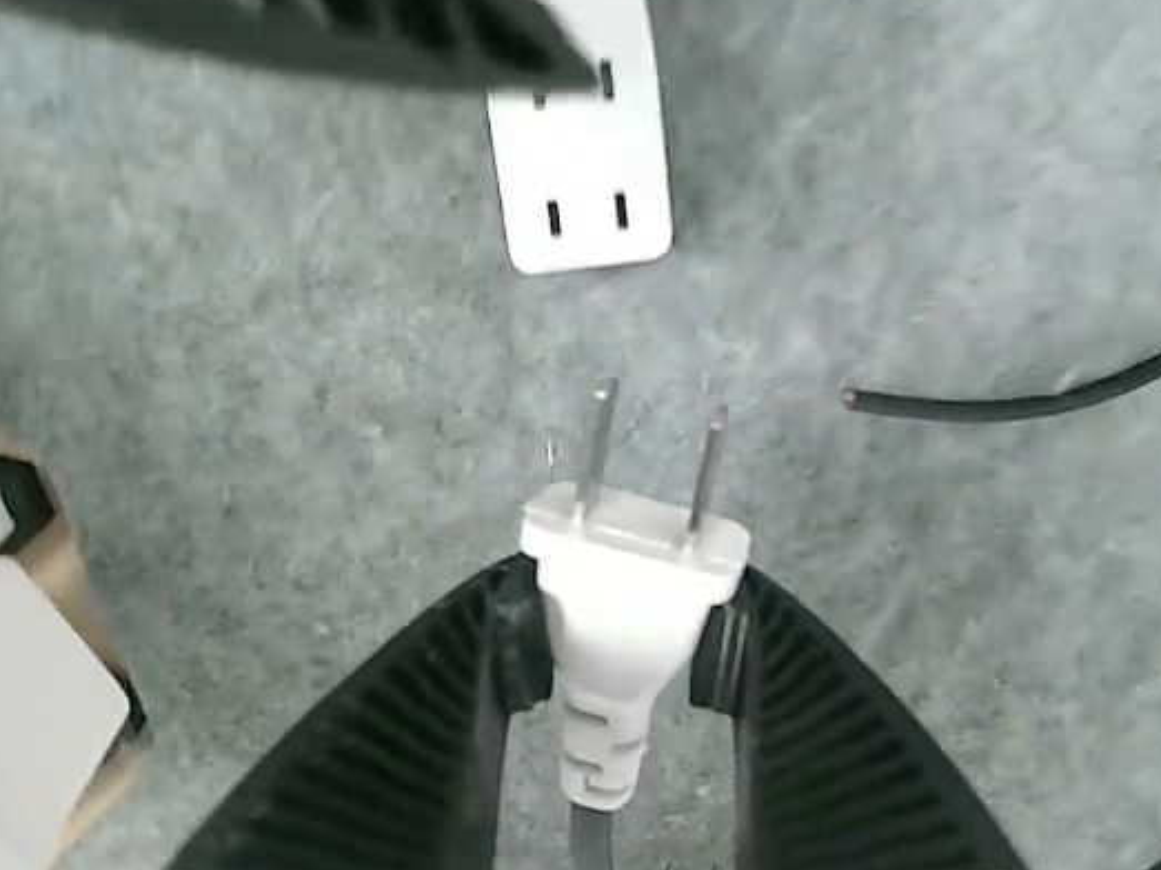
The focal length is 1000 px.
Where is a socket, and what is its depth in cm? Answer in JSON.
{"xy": [582, 174], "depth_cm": 19.4}
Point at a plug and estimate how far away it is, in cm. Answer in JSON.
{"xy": [613, 573], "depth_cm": 12.0}
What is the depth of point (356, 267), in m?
0.205
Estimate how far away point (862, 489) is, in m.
0.243
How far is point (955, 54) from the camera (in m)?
0.208
